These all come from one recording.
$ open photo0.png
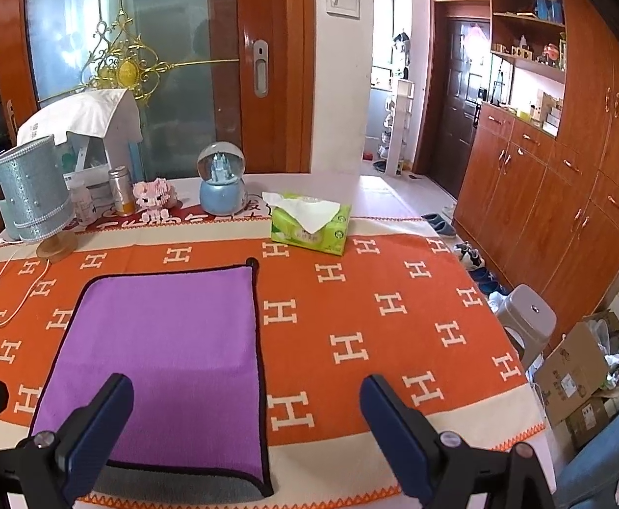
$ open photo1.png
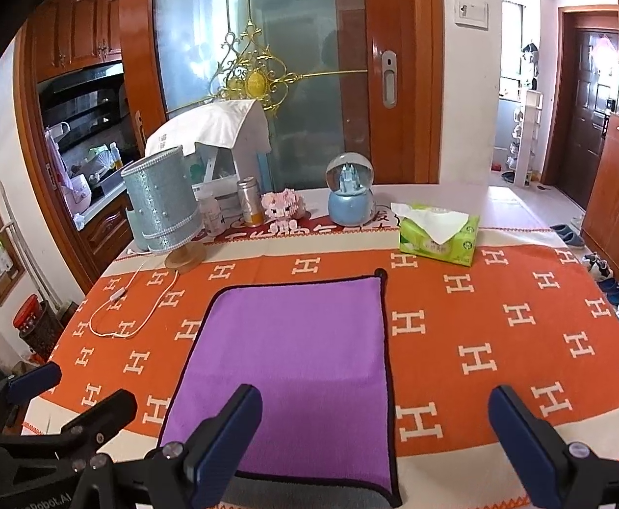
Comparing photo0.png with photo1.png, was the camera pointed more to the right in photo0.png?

yes

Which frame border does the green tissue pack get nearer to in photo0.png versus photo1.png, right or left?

left

